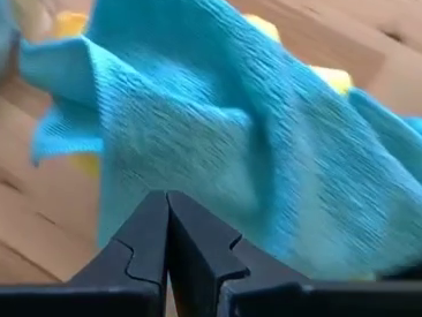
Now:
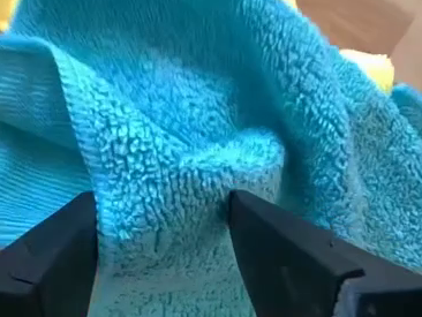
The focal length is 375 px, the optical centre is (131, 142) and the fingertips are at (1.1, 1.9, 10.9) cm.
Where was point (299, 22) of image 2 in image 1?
[258, 33]
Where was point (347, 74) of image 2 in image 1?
[302, 74]
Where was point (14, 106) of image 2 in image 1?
[66, 83]
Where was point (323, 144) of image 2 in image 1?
[273, 110]
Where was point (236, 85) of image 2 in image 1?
[218, 77]
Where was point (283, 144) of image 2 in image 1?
[250, 117]
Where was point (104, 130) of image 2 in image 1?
[114, 83]
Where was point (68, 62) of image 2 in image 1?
[96, 48]
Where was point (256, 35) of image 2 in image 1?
[225, 39]
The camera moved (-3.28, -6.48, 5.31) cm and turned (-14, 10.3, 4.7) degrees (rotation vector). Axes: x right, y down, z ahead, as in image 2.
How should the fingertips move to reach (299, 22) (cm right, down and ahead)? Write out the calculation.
Same point in image 1: (258, 33)
Lens distortion: small
With the camera's turn undone = (258, 33) rotated by (14, -10.3, -4.7) degrees = (182, -77)
Disparity in x = 182 - 299 = -117 px
Pixels from centre = 182 - 131 = 51 px
Depth = (focal length · move right - pixels from centre · move ahead) / disparity = (375 · (-3.28) - 51 · 5.31) / (-117) = (-1230 - 270.81) / (-117) = -1500.81 / (-117) = 12.8 cm
Right of the camera = (x - centre x) · depth / focal length = (299 - 131) · 12.8 / 375 = 5.7 cm
Down from the camera = (y - centre y) · depth / focal length = (22 - 142) · 12.8 / 375 = -4.1 cm
From the fingertips = (right, down, depth) - fingertips = (5.7, -4.1, 12.8) - (1.1, 1.9, 10.9) = (4.6, -6.0, 1.9) cm
Between the fingers? no
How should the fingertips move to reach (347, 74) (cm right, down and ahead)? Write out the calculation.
Same point in image 1: (302, 74)
Lens distortion: small
With the camera's turn undone = (302, 74) rotated by (14, -10.3, -4.7) degrees = (226, -31)
Disparity in x = 226 - 347 = -121 px
Pixels from centre = 226 - 131 = 95 px
Depth = (focal length · move right - pixels from centre · move ahead) / disparity = (375 · (-3.28) - 95 · 5.31) / (-121) = (-1230 - 504.45) / (-121) = -1734.45 / (-121) = 14.3 cm
Right of the camera = (x - centre x) · depth / focal length = (347 - 131) · 14.3 / 375 = 8.2 cm
Down from the camera = (y - centre y) · depth / focal length = (74 - 142) · 14.3 / 375 = -2.6 cm
From the fingertips = (right, down, depth) - fingertips = (8.2, -2.6, 14.3) - (1.1, 1.9, 10.9) = (7.1, -4.5, 3.4) cm
Between the fingers? no
